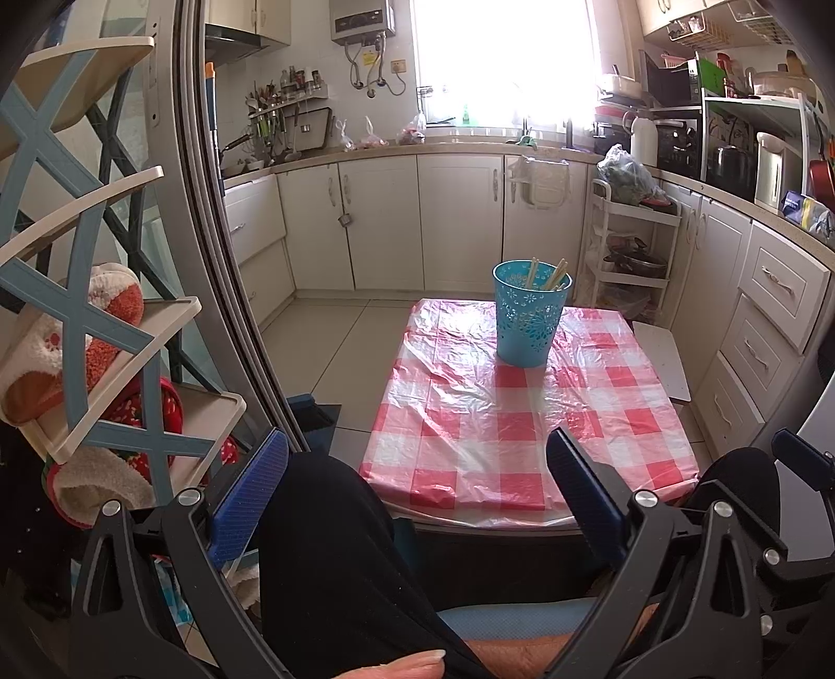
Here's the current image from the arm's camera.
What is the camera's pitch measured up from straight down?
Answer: 56°
